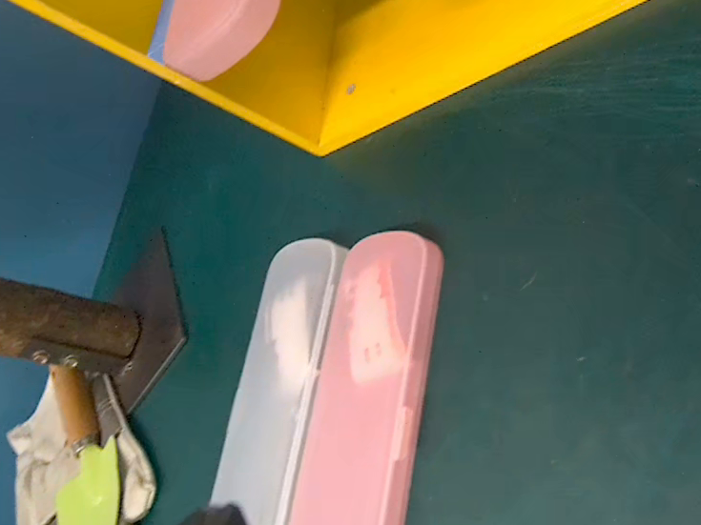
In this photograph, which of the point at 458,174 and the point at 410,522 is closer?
the point at 410,522

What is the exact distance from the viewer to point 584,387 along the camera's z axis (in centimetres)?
30.6

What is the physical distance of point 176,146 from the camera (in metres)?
0.751

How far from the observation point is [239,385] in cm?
49.6

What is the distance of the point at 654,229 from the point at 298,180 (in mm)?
326

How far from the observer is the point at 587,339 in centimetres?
31.1

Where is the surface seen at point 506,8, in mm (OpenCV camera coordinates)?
(105, -162, 411)

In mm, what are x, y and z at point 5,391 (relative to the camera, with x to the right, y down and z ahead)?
(-317, 109, 769)

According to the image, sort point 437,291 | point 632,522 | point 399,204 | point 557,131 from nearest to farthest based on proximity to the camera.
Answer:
point 632,522
point 557,131
point 437,291
point 399,204

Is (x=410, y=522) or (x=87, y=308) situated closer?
(x=410, y=522)

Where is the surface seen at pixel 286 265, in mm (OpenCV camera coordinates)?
(-40, -1, 502)

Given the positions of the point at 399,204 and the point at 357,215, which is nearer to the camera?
the point at 399,204

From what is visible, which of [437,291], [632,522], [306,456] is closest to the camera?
[632,522]

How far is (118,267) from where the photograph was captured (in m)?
0.754

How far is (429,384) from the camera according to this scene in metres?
0.386

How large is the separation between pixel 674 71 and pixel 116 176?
0.678 m

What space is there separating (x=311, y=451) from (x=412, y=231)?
0.139m

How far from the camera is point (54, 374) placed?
65.9 centimetres

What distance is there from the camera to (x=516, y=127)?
38.8 cm

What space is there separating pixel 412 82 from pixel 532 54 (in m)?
0.101

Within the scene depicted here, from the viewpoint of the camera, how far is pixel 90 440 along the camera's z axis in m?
0.631

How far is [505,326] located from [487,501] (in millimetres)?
84

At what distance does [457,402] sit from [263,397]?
0.155 meters
